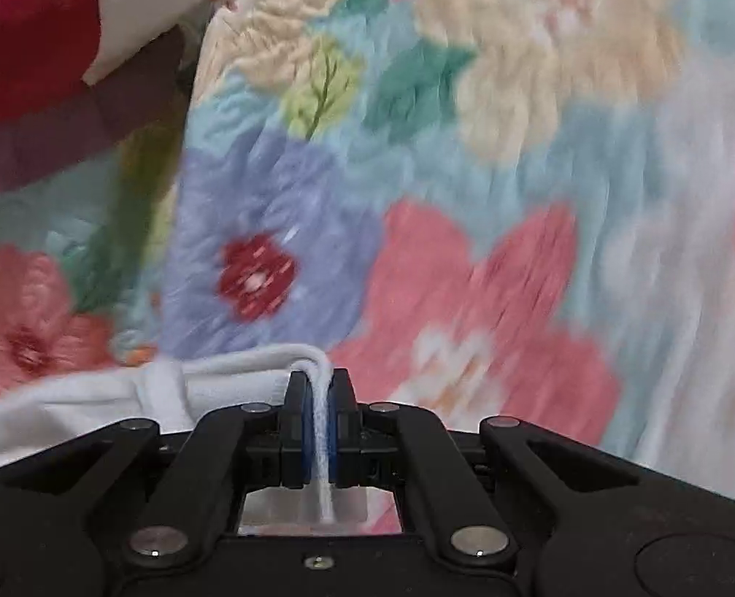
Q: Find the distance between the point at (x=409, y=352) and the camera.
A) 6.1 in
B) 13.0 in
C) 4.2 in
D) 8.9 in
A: D
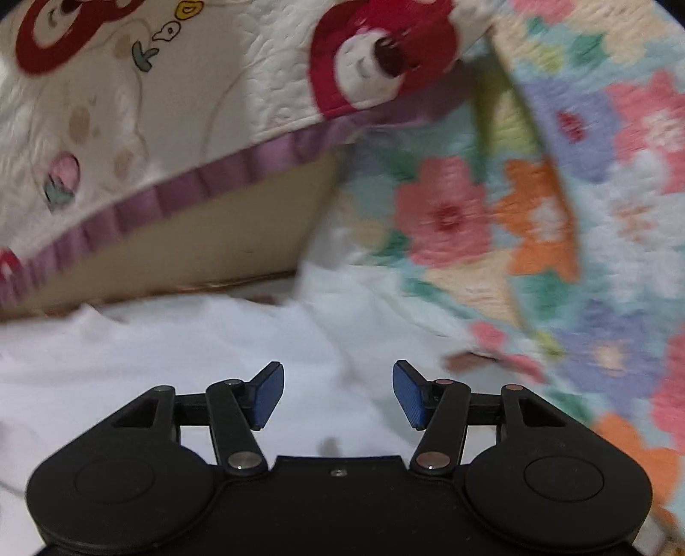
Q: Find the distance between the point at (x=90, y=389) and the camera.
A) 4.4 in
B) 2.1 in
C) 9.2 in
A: C
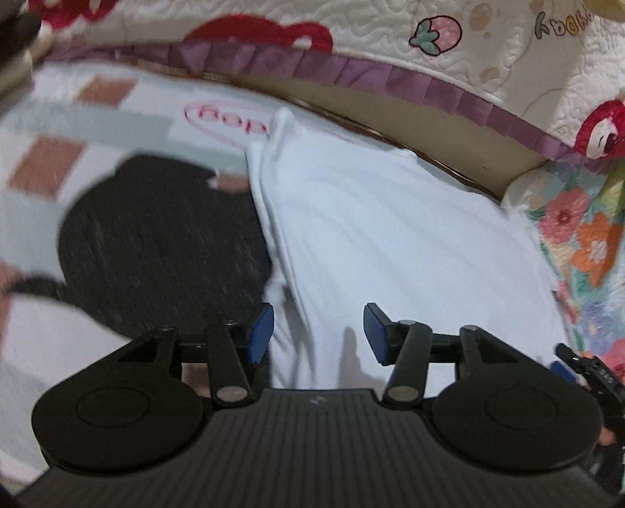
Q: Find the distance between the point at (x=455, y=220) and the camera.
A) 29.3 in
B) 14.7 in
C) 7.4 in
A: B
